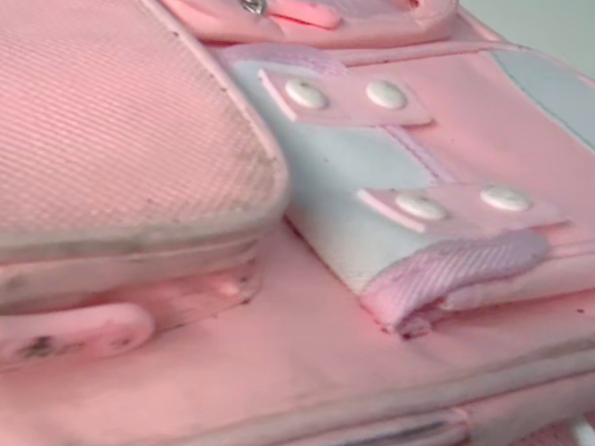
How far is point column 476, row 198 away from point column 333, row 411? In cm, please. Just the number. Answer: 8.3
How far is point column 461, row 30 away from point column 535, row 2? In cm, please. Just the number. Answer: 16.5
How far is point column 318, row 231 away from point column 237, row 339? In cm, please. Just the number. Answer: 4.1
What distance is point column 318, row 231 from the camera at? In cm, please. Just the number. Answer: 14.9
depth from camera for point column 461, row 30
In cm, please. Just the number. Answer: 29.3
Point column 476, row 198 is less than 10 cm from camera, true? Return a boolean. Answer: false
